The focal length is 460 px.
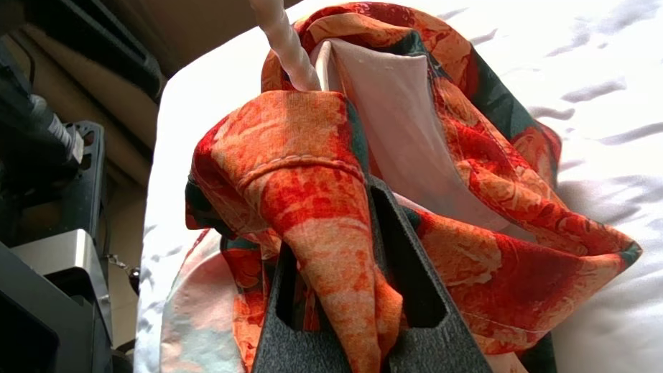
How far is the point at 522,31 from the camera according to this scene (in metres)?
0.505

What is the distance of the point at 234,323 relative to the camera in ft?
1.358

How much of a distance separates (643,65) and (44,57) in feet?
4.273

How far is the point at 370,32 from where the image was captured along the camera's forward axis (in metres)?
0.218

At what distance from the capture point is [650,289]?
0.313 meters

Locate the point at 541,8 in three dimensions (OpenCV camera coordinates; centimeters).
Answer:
(22.4, -19.1, 51.3)

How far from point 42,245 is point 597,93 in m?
0.586

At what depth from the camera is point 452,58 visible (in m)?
0.277

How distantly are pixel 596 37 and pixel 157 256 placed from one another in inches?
20.29

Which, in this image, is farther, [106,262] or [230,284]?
[106,262]

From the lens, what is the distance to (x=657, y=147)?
372mm

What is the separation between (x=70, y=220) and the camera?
52.6 cm

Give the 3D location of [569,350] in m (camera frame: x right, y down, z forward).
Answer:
(0.156, 0.108, 0.307)

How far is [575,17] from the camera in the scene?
0.487 metres

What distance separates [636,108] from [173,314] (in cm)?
45.5

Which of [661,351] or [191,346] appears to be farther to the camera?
[191,346]

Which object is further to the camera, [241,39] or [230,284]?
[241,39]

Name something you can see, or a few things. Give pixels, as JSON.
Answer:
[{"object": "shirt", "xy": [360, 180]}, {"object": "hanger", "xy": [274, 15]}]
